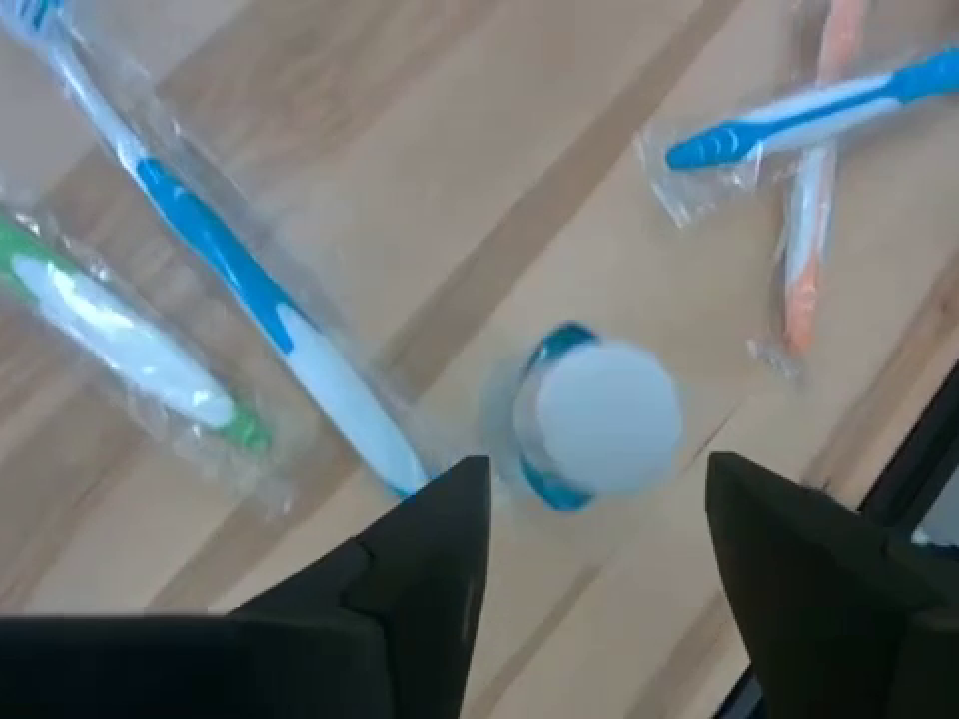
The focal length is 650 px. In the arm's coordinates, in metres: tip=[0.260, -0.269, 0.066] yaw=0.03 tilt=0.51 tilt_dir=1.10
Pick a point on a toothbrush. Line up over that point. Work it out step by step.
Toothbrush: pixel (318, 366)
Where the gripper would land: (607, 478)
Gap right in the picture ≈ -0.053 m
Gap up in the picture ≈ 0.025 m
Picture right, in the arm's axes = (cos(yaw), sin(yaw)) = (cos(0.03), sin(0.03)) = (1.000, 0.030)
Picture up, in the arm's axes = (-sin(yaw), cos(yaw)) = (-0.030, 1.000)
Move = gap right · picture right + gap up · picture up = -0.053 · (1.000, 0.030) + 0.025 · (-0.030, 1.000) = (-0.054, 0.023) m
Goal = tip + move = (0.260, -0.269) + (-0.054, 0.023) = (0.206, -0.246) m
Distance to move = √((-0.054)² + 0.023²) = 0.059 m
Lined up to begin with (within 0.02 m)? 0.059 ≥ 0.02, so no
